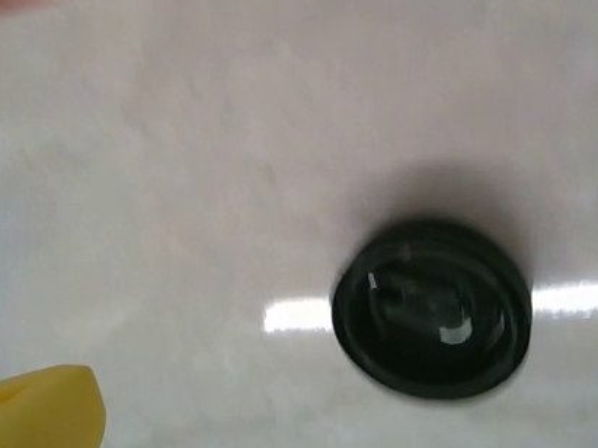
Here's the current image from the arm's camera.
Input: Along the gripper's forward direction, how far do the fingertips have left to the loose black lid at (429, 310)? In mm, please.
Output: 150 millimetres
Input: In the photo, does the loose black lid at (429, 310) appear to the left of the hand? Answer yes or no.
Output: no
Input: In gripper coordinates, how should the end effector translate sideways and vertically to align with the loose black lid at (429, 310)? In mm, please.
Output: right by 24 millimetres; down by 106 millimetres
